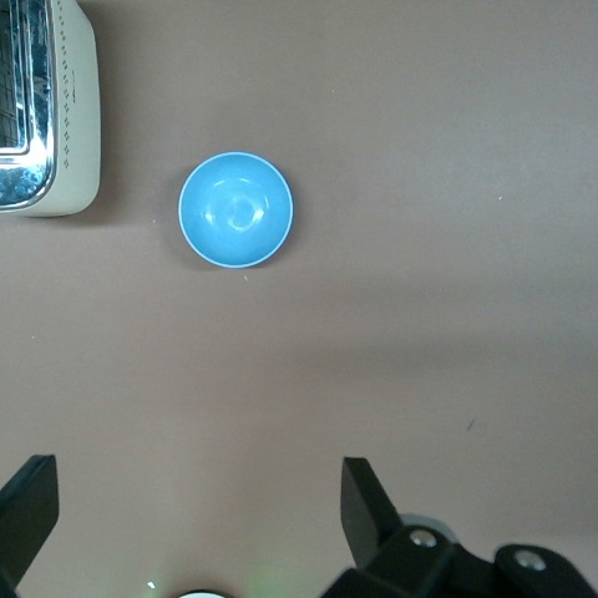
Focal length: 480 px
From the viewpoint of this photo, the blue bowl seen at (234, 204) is 600mm away.
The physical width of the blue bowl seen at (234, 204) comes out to 137mm.
